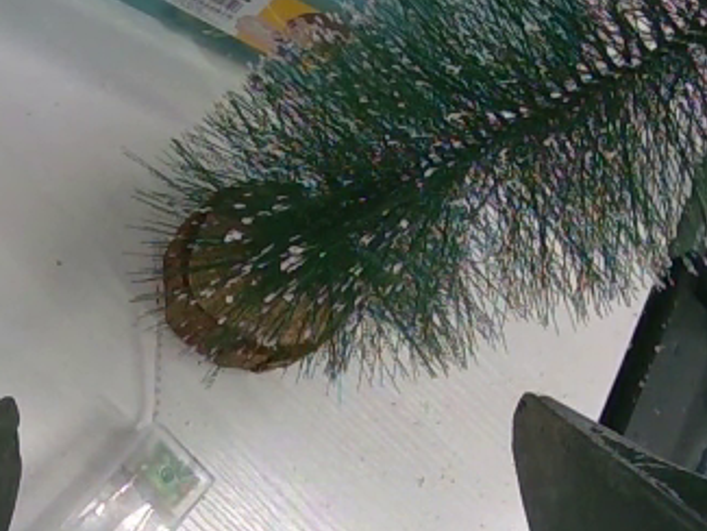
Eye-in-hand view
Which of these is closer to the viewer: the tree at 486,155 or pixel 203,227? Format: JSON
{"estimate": "tree at 486,155"}
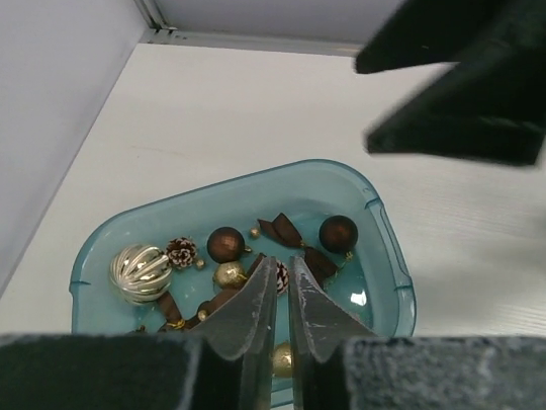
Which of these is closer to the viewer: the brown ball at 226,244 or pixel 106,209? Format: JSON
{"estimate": "brown ball at 226,244"}
